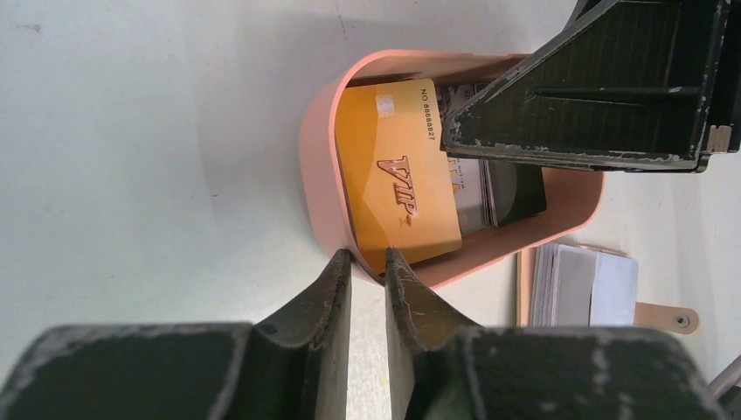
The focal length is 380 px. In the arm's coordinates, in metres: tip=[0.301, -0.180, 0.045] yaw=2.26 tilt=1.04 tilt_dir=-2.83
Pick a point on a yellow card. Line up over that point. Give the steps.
Yellow card: at (387, 126)
Going straight down, the gripper lands at: (327, 251)
Offset right in the image ~ 0.021 m
Offset up in the image ~ 0.059 m
Image right, in the arm's axes = (cos(yaw), sin(yaw)) = (cos(2.26), sin(2.26)) = (-0.636, 0.772)
Image up, in the arm's axes = (-sin(yaw), cos(yaw)) = (-0.772, -0.636)
Move = offset right * image right + offset up * image up = 0.021 * (-0.636, 0.772) + 0.059 * (-0.772, -0.636) = (-0.059, -0.021) m
New position = tip + move = (0.301, -0.180) + (-0.059, -0.021) = (0.242, -0.201) m
Length of the move = sqrt((-0.059)**2 + (-0.021)**2) = 0.063 m
Already lined up (within 0.02 m)? 0.063 >= 0.02, so no
